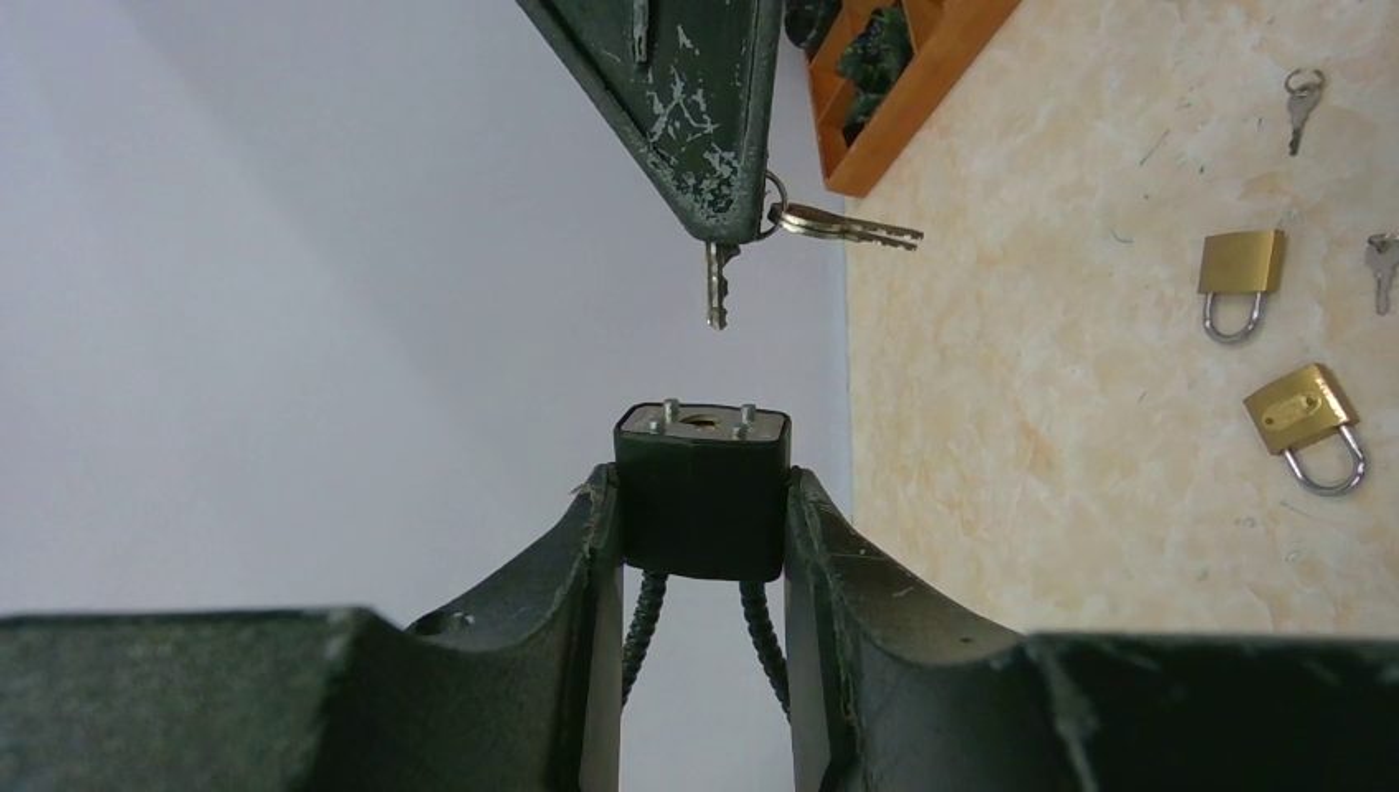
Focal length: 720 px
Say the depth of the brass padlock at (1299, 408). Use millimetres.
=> 331 millimetres
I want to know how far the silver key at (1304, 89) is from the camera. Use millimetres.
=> 353 millimetres
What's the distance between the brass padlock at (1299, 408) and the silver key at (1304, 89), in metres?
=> 0.162 metres
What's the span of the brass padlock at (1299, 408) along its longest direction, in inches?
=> 2.2 inches
